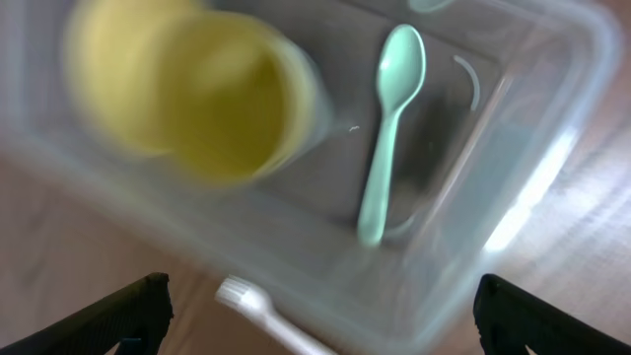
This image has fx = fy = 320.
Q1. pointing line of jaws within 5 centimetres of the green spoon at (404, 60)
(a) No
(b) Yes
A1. a

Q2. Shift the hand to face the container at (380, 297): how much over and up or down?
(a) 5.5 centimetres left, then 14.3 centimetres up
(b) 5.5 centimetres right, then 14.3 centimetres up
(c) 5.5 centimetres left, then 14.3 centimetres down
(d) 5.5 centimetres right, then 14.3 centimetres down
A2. d

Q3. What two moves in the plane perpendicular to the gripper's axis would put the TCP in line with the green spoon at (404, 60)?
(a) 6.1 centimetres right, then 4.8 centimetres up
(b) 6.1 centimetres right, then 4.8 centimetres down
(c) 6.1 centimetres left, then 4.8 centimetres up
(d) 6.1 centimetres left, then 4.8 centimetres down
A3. a

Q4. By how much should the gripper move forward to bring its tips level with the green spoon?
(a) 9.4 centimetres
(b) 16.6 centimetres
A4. b

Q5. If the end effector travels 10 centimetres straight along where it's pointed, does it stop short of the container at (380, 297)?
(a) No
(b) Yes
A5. b

